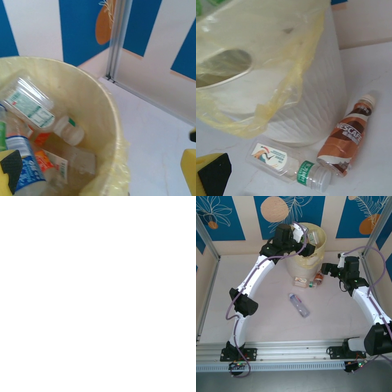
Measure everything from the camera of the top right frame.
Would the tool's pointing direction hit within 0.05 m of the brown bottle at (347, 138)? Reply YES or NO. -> NO
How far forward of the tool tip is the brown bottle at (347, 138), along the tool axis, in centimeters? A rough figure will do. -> roughly 16 cm
